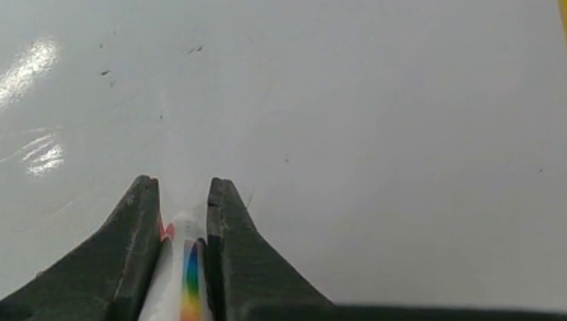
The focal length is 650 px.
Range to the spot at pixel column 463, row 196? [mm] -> Approximately 214 millimeters.
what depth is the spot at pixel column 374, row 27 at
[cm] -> Approximately 19.5 centimeters.
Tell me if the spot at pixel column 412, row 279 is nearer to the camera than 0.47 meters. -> Yes.
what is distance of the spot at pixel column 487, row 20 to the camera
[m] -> Approximately 0.200 meters.
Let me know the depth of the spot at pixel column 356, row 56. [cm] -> Approximately 19.5 centimeters.
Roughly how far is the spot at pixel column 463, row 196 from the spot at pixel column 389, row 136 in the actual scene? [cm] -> Approximately 3.3 centimeters.
